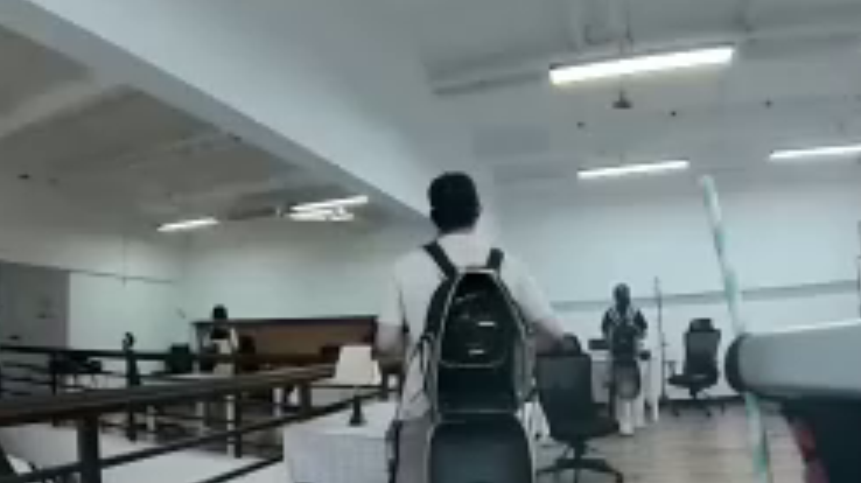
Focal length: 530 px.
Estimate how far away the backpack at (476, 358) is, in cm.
155.8
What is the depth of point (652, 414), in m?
5.624
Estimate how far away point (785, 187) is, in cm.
607.9
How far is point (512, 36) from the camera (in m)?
4.166
